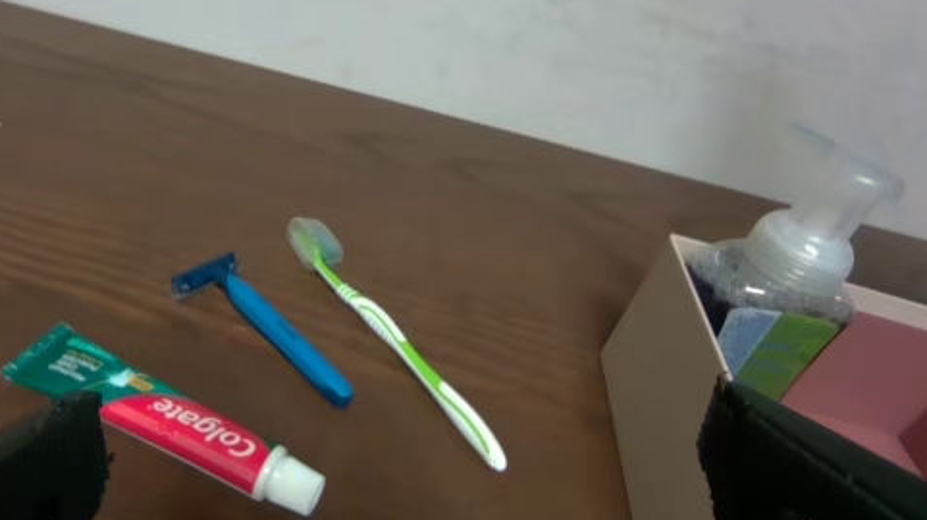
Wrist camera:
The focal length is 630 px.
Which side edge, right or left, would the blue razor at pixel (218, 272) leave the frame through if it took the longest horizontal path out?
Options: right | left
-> right
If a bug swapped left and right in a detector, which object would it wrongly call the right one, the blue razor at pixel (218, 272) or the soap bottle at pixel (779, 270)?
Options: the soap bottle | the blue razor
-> the blue razor
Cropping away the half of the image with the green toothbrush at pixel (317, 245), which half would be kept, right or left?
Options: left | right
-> right
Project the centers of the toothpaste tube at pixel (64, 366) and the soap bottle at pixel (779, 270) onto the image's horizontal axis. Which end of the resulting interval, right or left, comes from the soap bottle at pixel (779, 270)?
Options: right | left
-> right
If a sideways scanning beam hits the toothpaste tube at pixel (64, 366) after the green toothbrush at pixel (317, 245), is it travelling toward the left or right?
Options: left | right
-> left
